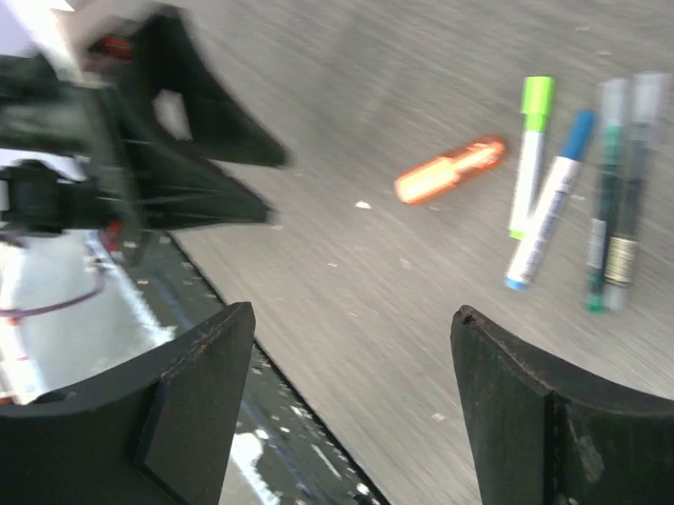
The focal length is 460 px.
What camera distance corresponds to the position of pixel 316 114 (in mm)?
425

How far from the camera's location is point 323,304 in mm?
426

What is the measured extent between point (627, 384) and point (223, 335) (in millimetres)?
266

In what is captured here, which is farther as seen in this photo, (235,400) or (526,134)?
(526,134)

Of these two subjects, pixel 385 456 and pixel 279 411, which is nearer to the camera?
pixel 385 456

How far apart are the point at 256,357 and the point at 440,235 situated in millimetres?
248

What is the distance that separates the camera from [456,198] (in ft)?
1.117

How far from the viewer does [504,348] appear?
10.1 cm

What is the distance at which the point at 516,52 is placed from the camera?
0.309m

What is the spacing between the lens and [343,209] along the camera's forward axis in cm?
40.8

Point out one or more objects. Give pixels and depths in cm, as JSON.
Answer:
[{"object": "blue cap", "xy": [578, 132], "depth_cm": 27.8}, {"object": "bright green cap", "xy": [537, 100], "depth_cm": 29.1}]

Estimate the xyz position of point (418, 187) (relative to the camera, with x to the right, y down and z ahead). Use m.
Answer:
(0.062, -0.049, 0.344)

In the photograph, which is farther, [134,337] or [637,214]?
[134,337]

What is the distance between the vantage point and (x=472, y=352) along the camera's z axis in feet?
0.397

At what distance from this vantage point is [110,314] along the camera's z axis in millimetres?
683

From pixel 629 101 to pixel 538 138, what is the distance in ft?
0.180

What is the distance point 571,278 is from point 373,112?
0.206 metres

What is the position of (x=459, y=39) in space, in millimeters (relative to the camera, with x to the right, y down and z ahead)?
(91, -159, 335)
